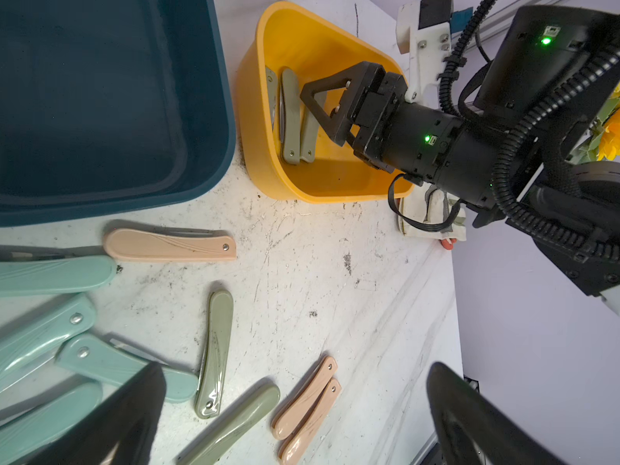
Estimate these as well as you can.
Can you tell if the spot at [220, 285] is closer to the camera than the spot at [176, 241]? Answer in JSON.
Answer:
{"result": false}
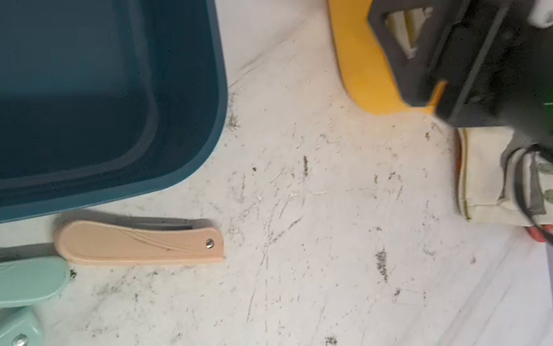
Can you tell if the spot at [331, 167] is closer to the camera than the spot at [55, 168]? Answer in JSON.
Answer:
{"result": false}
